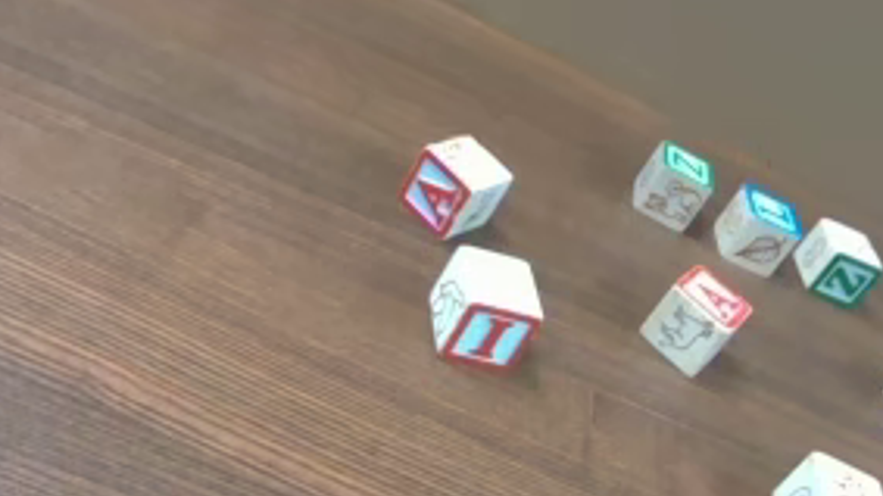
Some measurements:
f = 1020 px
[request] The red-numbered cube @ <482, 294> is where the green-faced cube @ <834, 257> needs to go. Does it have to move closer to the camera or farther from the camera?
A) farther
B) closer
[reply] B
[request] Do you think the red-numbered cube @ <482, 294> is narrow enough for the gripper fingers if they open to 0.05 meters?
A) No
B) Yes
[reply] B
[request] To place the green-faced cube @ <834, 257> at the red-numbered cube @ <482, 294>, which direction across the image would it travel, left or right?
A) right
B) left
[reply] B
